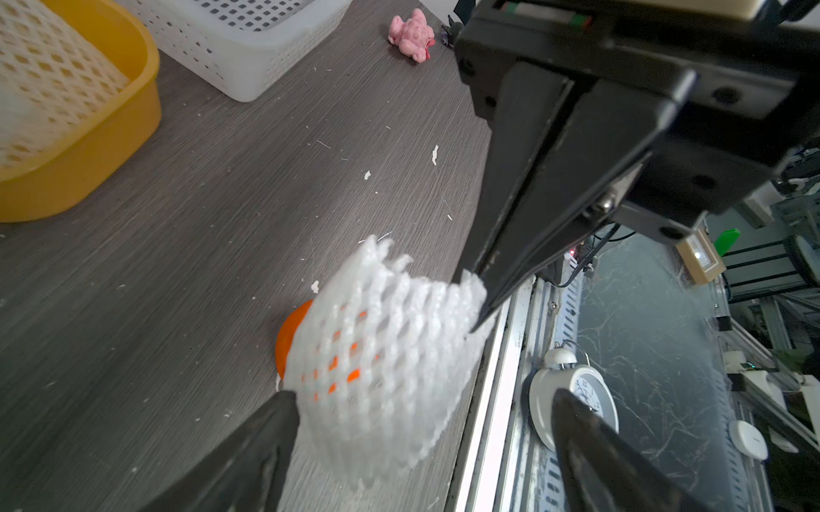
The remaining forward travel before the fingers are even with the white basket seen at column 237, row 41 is 173 mm.
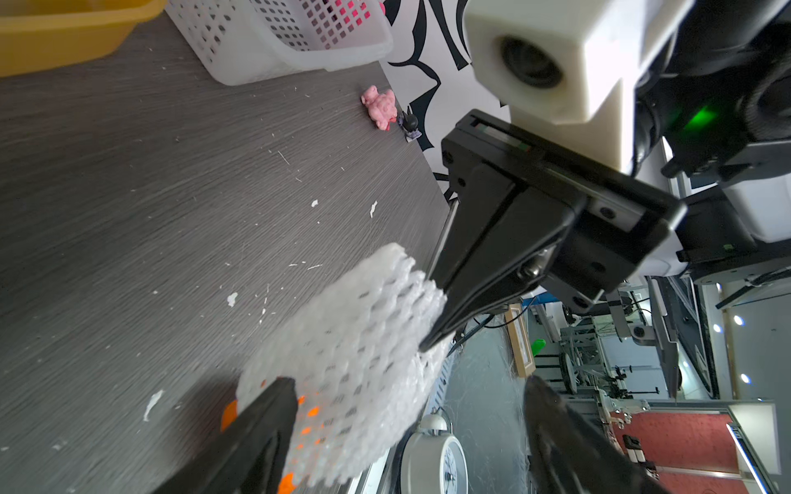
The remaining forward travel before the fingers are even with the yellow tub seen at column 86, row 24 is 112 mm.
